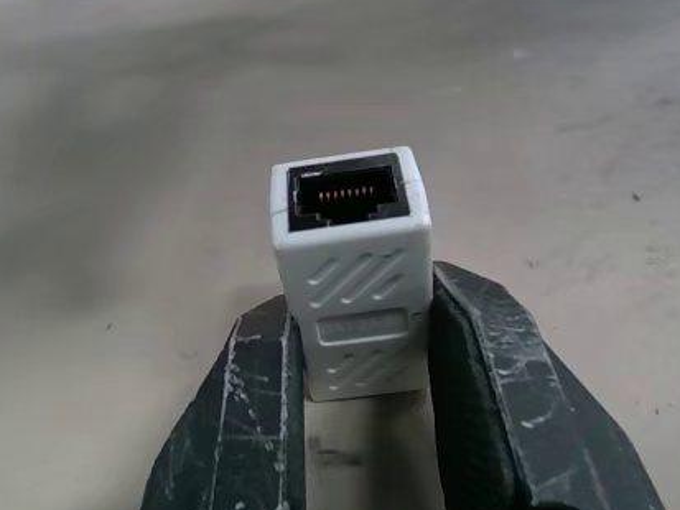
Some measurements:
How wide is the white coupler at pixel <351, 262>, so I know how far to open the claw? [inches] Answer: 0.8 inches
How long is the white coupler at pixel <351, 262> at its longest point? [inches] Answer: 1.4 inches
